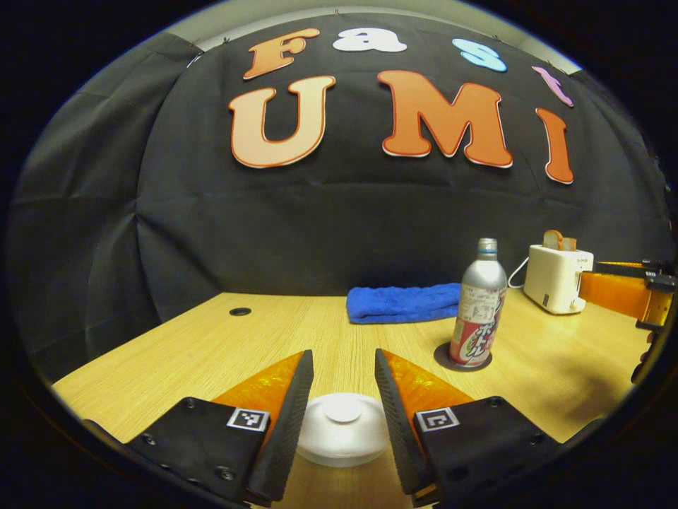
The depth offset of the point at <226, 358> relative to the point at <412, 418> is 23.6 centimeters.
From the point at <226, 358> to the point at <376, 252> it is 43.7 centimeters.
The vector from the point at <353, 277> to the point at <465, 337> has a length of 37.6 centimeters.
The point at <465, 337> sits 25.0 centimeters from the camera.
The Euclidean distance from the point at <412, 418> to the point at <272, 160> measures 61.8 centimeters.
From the lens, the point at <353, 277> is about 59.8 centimeters away.
From the lens, the point at <272, 160> is about 52.8 centimeters away.
